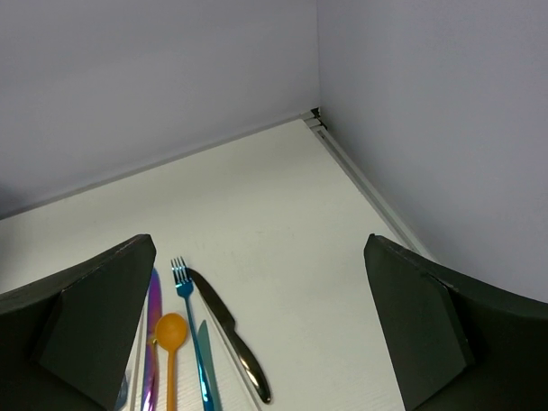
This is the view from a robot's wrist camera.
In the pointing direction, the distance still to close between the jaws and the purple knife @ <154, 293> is 0.140 meters.
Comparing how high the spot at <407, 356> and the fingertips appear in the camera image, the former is lower.
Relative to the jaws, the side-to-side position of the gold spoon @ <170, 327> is 0.110 meters left.
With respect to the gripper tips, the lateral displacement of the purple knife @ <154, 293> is 0.146 meters left.
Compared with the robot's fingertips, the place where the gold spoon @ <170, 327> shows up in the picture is lower.
